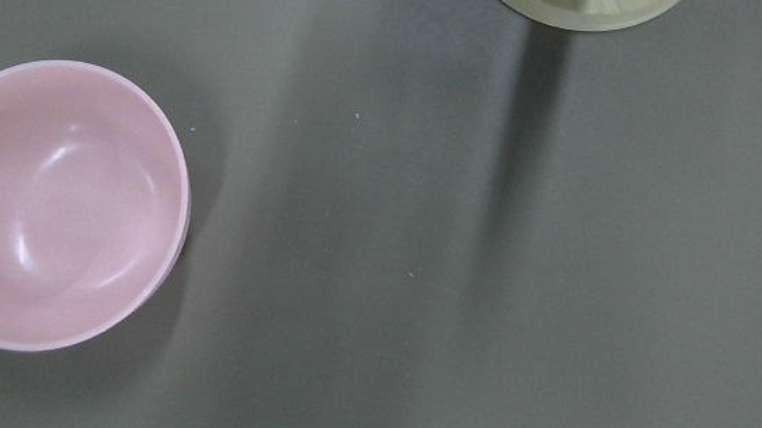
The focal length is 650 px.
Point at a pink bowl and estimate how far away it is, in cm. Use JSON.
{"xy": [48, 187], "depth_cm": 35.2}
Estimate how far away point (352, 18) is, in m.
0.37
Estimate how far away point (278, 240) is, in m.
0.35
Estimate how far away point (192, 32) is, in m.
0.37
